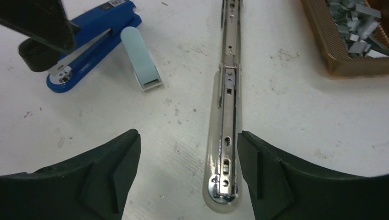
Project the fingertip-to-long metal rail at [227, 114] vector onto the approach axis: how long is it? Round it. Say it as you would aloud. four centimetres
Follow the gripper's pointing line: does it get within 3 centimetres of the long metal rail at [227, 114]? nope
